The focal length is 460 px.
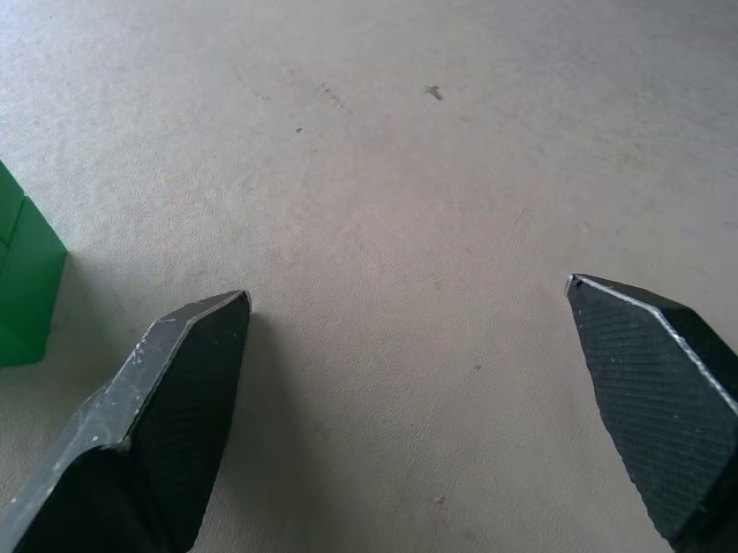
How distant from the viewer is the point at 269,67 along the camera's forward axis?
0.538 feet

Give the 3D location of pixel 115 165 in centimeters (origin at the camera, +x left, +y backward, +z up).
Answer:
(7.2, -12.9, 3.2)

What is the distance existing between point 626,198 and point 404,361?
90 millimetres

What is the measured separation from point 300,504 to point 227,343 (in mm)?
32

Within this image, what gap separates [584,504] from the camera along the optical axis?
8.5cm

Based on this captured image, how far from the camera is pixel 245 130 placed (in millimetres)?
141

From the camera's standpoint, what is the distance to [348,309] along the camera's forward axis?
0.106 m

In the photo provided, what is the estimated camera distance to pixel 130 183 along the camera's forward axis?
12.5 cm

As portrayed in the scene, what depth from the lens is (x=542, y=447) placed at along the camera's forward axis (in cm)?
9.0

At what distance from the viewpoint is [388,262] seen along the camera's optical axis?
11.5cm

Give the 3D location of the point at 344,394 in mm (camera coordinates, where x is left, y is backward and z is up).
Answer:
(5, -94, -24)

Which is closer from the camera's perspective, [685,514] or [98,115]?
[685,514]

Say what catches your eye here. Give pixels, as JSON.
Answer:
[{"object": "green cube", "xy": [25, 278]}]

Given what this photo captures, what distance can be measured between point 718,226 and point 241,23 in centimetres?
18.3

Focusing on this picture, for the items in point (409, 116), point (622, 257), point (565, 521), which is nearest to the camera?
point (565, 521)

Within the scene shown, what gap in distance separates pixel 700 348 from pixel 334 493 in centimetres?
6.4

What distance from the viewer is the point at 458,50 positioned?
0.592 feet

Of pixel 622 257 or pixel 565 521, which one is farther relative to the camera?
pixel 622 257
